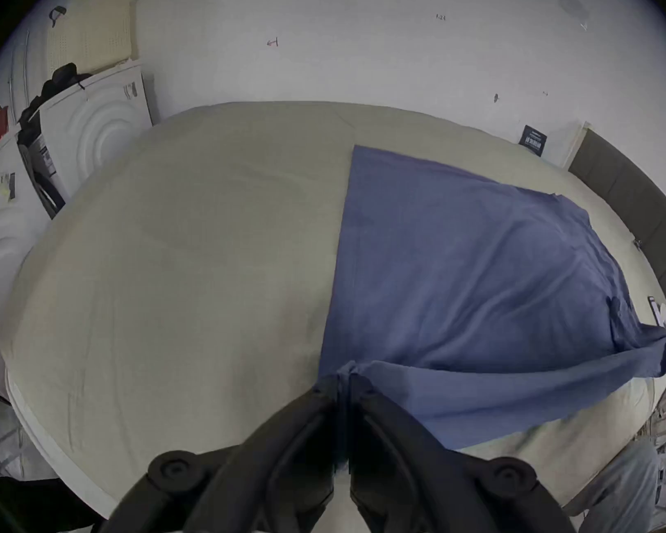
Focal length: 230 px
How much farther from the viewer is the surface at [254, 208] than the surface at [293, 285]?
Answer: 7.1 cm
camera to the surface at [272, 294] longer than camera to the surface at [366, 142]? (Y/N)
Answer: N
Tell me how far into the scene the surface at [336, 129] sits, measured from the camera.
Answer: 50.0 cm
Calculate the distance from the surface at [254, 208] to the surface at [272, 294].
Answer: 13.4 cm
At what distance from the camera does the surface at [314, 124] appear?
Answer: 52.6 cm
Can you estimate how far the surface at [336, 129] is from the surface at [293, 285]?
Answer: 45.4 cm
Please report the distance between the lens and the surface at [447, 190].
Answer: 32.5 cm
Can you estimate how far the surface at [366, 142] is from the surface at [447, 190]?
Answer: 21.6 cm
